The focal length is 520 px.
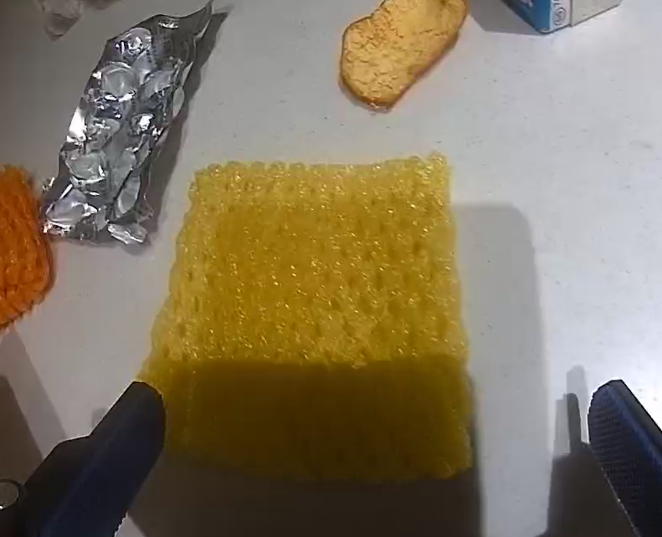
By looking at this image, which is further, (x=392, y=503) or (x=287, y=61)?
(x=287, y=61)

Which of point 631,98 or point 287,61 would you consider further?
point 287,61

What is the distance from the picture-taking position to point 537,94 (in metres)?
0.16

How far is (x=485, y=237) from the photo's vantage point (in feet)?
0.48

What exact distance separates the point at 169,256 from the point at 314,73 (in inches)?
3.41

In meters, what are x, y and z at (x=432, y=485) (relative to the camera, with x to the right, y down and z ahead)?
(0.026, 0.058, 0.127)

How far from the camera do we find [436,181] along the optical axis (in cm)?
13.8

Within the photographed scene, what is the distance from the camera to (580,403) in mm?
122

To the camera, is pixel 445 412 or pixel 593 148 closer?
pixel 445 412

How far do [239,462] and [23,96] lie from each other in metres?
0.25

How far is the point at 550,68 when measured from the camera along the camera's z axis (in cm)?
15.8

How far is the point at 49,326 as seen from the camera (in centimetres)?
18.5

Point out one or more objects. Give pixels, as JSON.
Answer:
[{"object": "yellow foam net", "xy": [317, 277]}]

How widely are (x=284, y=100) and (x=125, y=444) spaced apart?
0.14 metres

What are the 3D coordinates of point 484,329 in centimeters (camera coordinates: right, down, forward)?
(4.2, 1.7, 13.7)

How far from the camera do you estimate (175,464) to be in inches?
5.90

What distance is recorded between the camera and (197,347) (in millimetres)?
143
